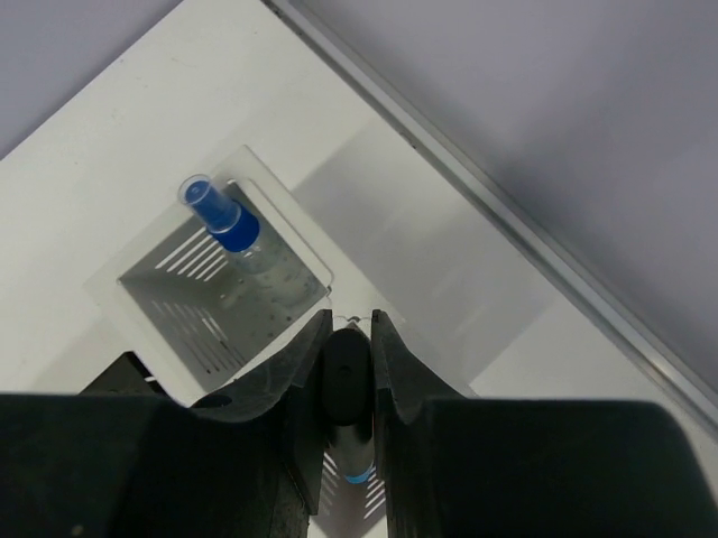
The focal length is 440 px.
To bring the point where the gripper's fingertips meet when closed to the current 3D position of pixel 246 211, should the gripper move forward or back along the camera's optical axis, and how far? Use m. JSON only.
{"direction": "forward", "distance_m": 0.071}

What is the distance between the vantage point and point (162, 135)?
0.363 metres

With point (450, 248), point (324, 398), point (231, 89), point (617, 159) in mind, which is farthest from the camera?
point (231, 89)

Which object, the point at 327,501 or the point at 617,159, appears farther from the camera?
the point at 617,159

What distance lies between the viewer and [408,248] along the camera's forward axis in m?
0.341

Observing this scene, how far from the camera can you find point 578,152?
265 millimetres

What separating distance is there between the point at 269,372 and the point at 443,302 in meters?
0.254

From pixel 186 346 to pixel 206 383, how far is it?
2.4 cm

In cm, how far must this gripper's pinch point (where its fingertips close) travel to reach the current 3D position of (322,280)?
6.2

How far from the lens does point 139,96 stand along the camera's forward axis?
369 mm

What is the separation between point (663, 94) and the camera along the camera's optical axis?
19.2 cm

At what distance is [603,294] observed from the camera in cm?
34.0

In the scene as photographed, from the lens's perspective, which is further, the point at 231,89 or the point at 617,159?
the point at 231,89

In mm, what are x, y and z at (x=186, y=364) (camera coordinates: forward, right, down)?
(207, -86, 47)

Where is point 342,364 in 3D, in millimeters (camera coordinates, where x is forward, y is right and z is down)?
(109, -6, 24)

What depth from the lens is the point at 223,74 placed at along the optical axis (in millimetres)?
368

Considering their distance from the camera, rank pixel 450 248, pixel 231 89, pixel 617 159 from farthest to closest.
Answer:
pixel 231 89 → pixel 450 248 → pixel 617 159

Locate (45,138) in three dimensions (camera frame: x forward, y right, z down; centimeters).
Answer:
(36.7, -27.3, -10.8)

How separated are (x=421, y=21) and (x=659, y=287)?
0.798 ft

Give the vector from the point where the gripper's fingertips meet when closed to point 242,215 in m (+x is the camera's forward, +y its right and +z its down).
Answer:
(0.068, -0.056, -0.044)

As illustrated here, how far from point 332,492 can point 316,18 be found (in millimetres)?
378

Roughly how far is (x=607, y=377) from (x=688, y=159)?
17.5 centimetres

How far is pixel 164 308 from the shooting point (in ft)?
0.748

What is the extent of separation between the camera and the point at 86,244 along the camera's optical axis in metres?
0.353

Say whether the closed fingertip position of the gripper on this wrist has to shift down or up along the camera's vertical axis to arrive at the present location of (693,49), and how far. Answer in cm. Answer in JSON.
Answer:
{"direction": "up", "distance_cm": 10.3}

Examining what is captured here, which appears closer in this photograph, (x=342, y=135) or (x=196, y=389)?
(x=196, y=389)

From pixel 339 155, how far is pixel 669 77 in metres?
0.227
